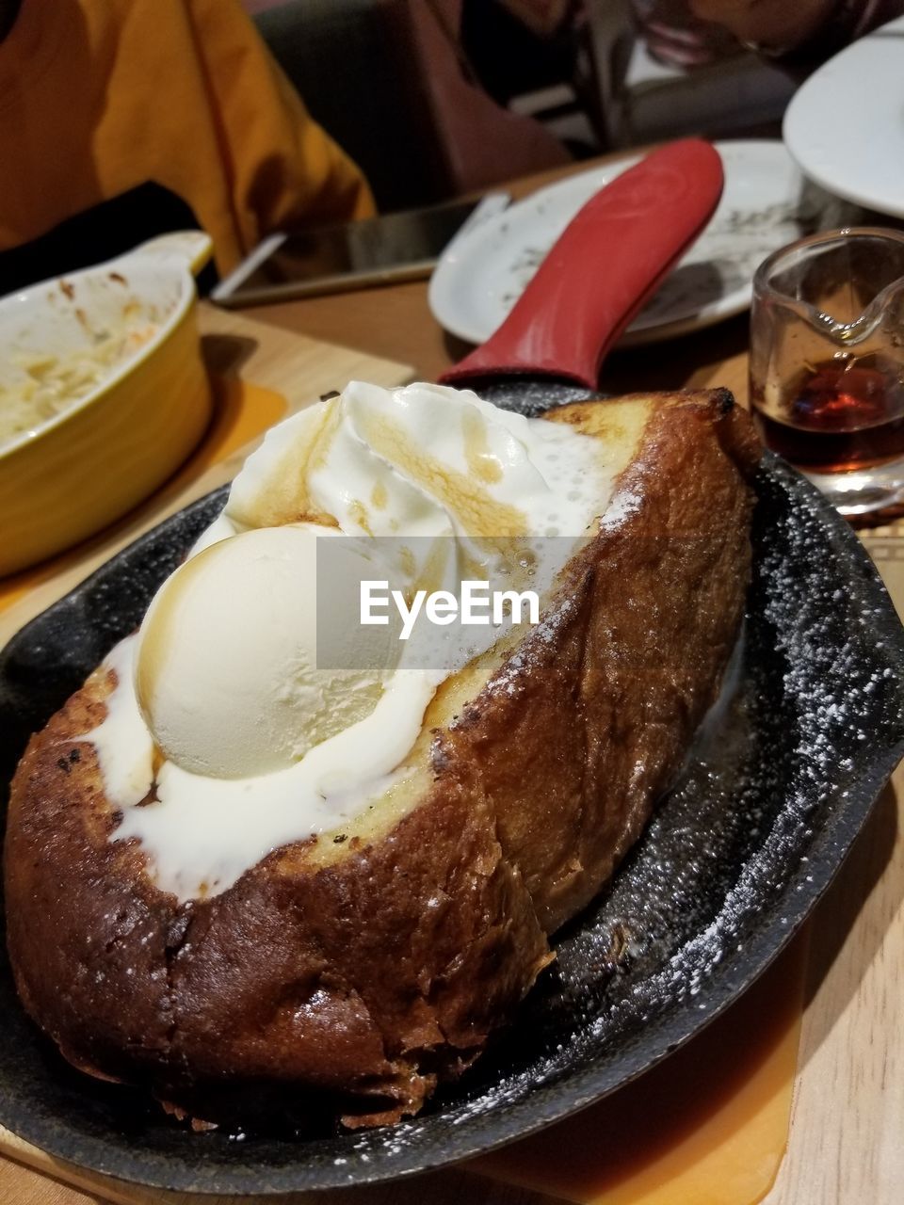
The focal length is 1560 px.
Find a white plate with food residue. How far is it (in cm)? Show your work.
Pixel: (683, 296)
Edge pixels: (429, 292), (823, 209)
Span in pixels = sqrt((823 - 429)^2 + (292 - 209)^2) = 403 px
True span: about 16.0 cm
Depth = focal length * true span / span in pixels = 1560 * 16.0 / 403 = 61.9 cm
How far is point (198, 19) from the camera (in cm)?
79.0
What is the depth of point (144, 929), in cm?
33.4
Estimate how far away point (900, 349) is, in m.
0.44
